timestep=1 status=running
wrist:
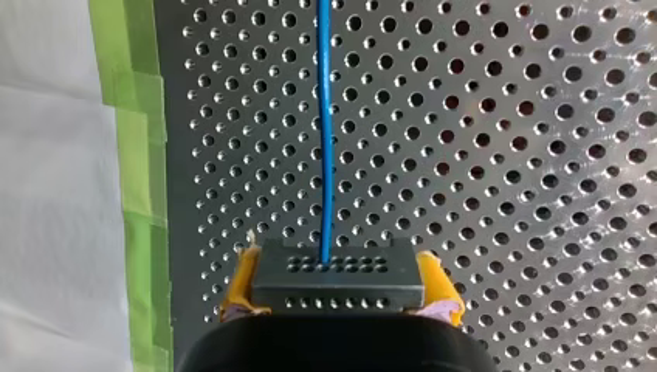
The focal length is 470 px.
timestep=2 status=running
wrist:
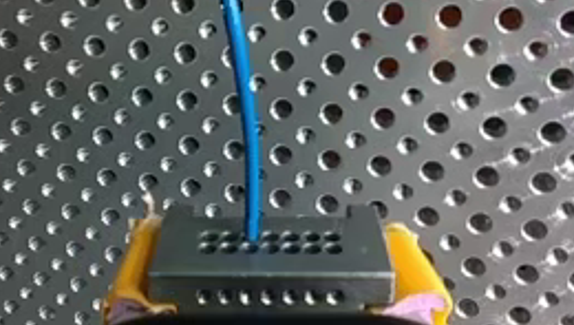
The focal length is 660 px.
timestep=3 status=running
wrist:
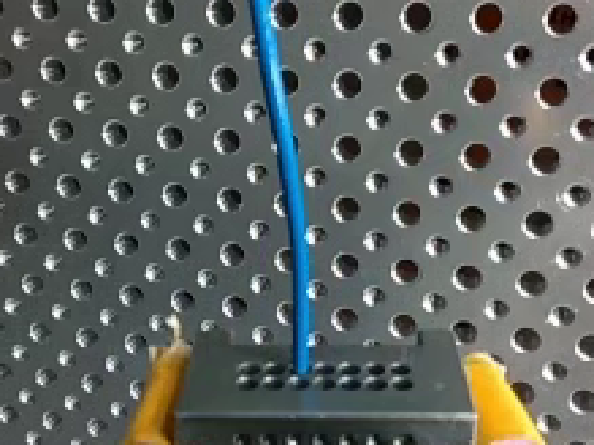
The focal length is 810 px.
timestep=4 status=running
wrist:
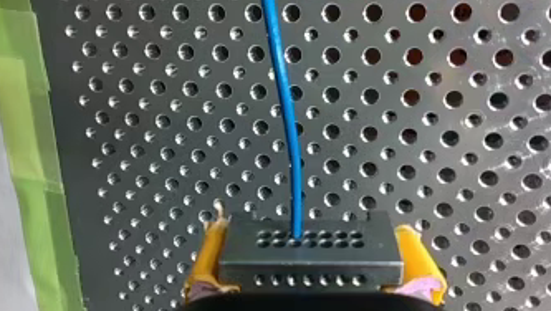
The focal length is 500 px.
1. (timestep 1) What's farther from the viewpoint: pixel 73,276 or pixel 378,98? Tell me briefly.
The more distant is pixel 73,276.
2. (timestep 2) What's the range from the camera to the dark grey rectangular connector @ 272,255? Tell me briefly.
Depth: 11.3 cm.
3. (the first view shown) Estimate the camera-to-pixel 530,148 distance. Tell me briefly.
Looks like 26.8 cm.
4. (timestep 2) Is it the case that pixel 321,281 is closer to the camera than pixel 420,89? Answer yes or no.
Yes
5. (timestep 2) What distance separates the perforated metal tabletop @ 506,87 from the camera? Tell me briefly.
I'd estimate 24.5 cm.
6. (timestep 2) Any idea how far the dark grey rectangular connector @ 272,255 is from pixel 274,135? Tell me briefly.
Roughly 16.1 cm in a straight line.
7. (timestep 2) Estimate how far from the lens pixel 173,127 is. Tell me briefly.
The camera is 28.0 cm from pixel 173,127.
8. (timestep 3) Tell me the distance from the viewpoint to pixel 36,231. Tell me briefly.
That's 30.2 cm.
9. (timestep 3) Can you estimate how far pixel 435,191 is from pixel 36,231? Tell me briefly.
Somewhere around 14.6 cm.
